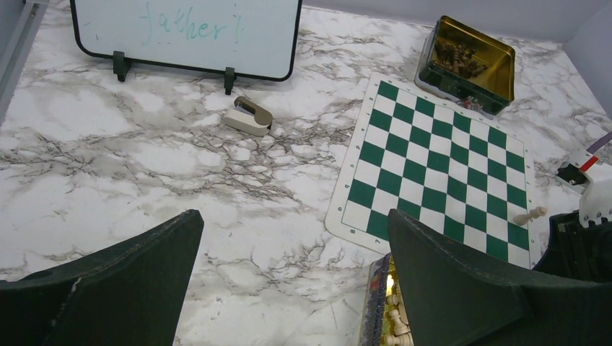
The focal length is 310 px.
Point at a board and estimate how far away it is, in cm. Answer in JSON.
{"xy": [207, 35], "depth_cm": 44.1}
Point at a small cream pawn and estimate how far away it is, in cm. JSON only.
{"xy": [400, 329], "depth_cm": 36.0}
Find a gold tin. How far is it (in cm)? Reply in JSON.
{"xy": [453, 35], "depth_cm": 65.0}
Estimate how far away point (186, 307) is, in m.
0.337
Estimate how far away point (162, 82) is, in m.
0.462
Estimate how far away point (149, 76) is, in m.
0.461
